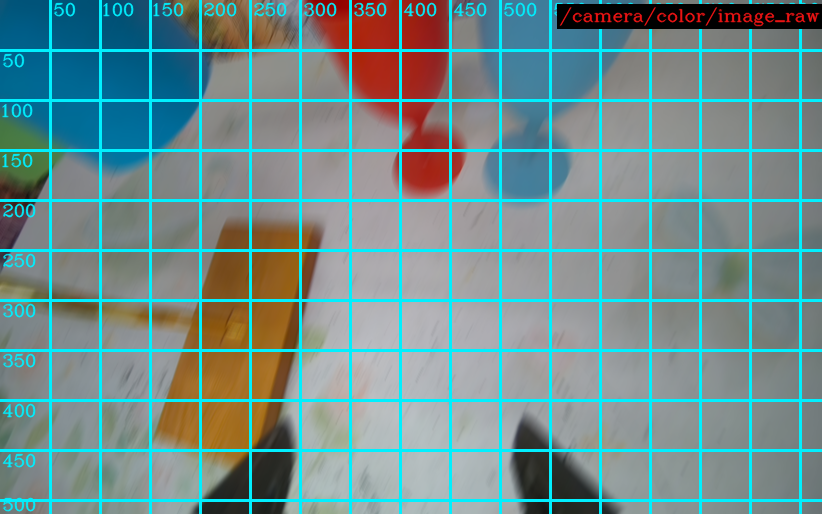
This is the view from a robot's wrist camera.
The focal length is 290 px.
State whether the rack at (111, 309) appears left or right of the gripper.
My answer: left.
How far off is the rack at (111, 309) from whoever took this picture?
Close to 6.6 in.
